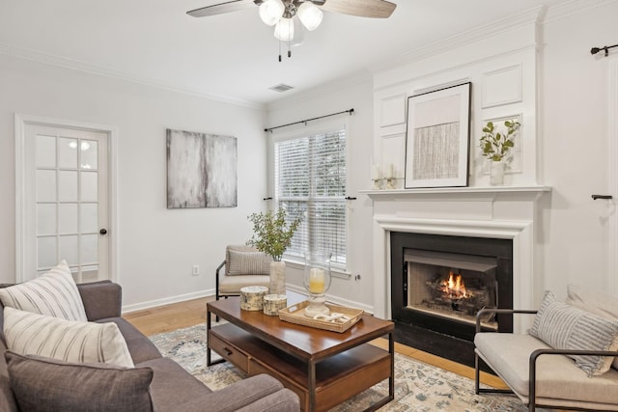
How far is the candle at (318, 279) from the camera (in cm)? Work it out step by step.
Endpoints: (317, 267), (317, 294)
Actual size ≈ 17.5 cm
Apparent size = 294 - 267 = 27 px
Focal length ≈ 370 px
Distance from the camera = focal length × actual size / apparent size = 370 × 17.5 / 27 = 239.8 cm
